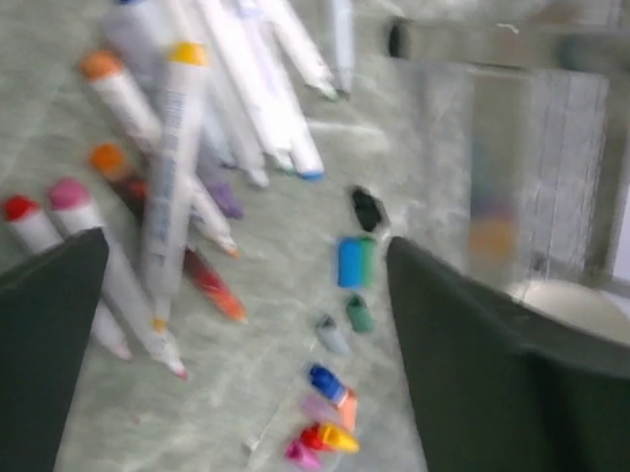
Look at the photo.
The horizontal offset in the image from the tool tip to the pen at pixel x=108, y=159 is 5.0cm to the left.
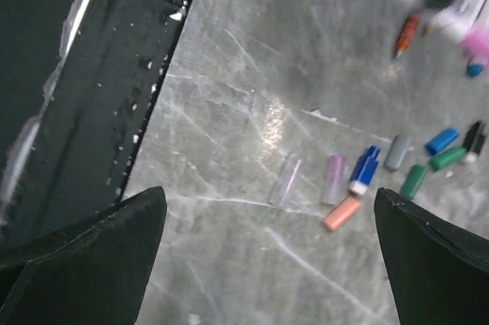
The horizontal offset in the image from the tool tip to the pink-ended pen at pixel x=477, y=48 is 11.1cm to the right.
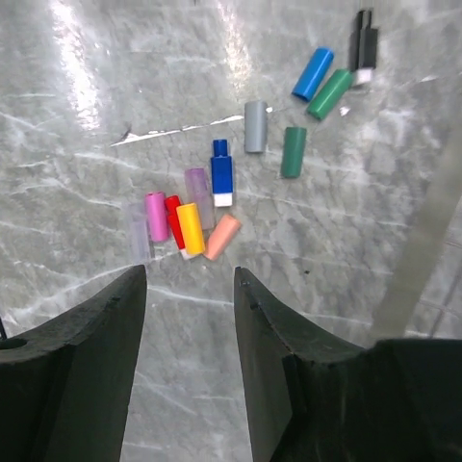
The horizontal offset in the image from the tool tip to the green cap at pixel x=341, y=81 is 8.7cm to the right.
